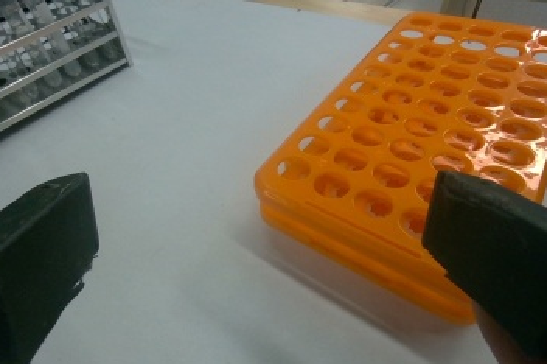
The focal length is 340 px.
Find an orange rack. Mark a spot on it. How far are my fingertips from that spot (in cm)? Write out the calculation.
Where the fingertips would meet: pixel (262, 206), depth ≈ 11.2 cm
Orange rack: pixel (448, 101), depth ≈ 20.7 cm
Ahead = object depth − fingertip depth = 20.7 − 11.2 = 9.5 cm
Right of the fingertips ≈ 12.3 cm
Down from the fingertips ≈ -5.9 cm
Distance = √(ahead² + right² + down²) = √(9.5² + 12.3² + (-5.9)²) = 16.6 cm
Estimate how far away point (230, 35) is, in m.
0.414
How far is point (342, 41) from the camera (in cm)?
37.4
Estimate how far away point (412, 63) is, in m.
0.244
